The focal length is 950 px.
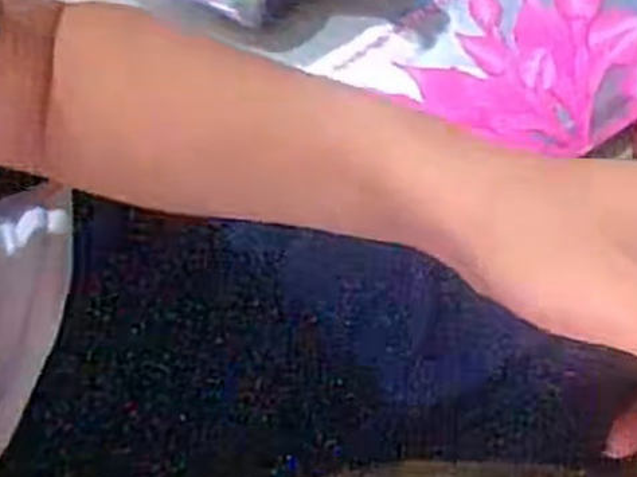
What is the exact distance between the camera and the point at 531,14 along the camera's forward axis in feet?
3.306

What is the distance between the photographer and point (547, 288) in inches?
10.13

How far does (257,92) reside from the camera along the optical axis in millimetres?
356

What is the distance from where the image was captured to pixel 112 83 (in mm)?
381

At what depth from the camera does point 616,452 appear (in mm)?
278

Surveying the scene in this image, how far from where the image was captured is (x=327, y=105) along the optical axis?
336mm

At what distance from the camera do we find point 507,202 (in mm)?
275

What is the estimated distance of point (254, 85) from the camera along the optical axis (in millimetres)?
359
